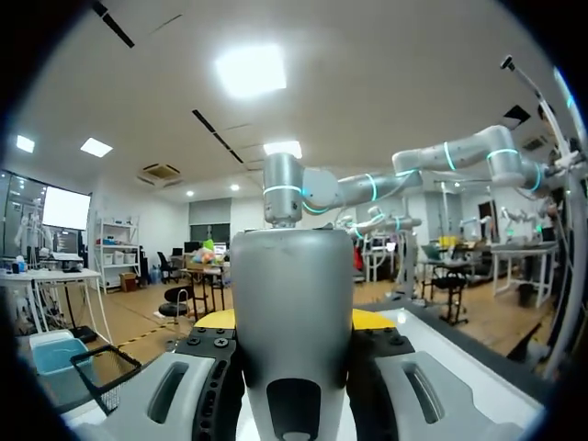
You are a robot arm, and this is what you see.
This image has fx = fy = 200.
Need depth of the point at (x=374, y=69) from the camera. I need it in meters. Tell me briefly.
=> 1.34 meters, roughly.
Is distance camera to the point at (x=133, y=223) smaller than 2 meters?
=> nope
Please determine how far apart the point at (x=220, y=94) and the point at (x=415, y=99) are. I need it in meters. Answer in a sentence.
=> They're about 2.29 meters apart.
Distance of the point at (x=220, y=126) from the lens? I need it in meters. Answer in a sentence.
=> It's roughly 2.26 meters from the lens.
Determine the distance from the point at (x=374, y=69) to the point at (x=328, y=134). I need it in meters. Tell me briefly.
=> Roughly 1.40 meters in a straight line.
If you measured from the camera, how much farther would the point at (x=328, y=134) be than the point at (x=220, y=94)? I need it in meters. Tell me briefly.
=> Estimated 1.05 meters.
Find out if the point at (x=415, y=99) is farther than 1.1 meters from the camera
=> yep
Distance of the point at (x=197, y=188) from the lens? I need it in meters. Answer in a sentence.
=> It's roughly 4.47 meters from the lens.
